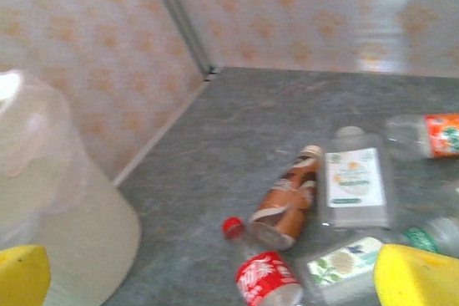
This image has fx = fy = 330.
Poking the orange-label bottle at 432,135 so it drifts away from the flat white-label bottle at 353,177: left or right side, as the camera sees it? left
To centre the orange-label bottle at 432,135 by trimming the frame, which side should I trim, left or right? left
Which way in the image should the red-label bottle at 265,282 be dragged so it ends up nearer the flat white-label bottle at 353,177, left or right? right
